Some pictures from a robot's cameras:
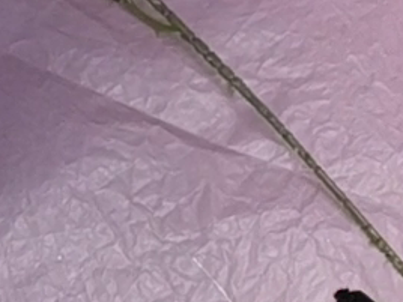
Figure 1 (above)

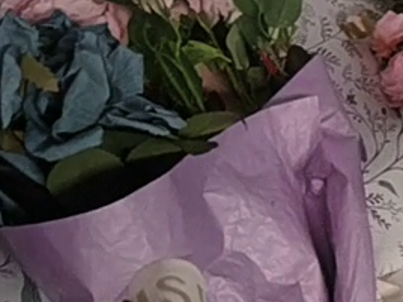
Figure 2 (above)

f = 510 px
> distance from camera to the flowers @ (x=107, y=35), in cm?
30.4 cm
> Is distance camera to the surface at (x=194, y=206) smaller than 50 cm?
Yes
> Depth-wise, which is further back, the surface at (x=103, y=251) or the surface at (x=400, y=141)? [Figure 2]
The surface at (x=400, y=141)
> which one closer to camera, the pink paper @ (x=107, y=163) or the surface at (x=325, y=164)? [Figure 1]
The pink paper @ (x=107, y=163)
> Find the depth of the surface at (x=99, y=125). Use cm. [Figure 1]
23.8 cm
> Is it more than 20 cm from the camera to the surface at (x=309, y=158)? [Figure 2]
Yes
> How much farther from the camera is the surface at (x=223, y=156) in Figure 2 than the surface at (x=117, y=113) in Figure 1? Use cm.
7.5 cm
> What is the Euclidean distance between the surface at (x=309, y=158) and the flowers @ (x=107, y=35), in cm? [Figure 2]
16.8 cm
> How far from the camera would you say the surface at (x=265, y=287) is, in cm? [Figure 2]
31.0 cm
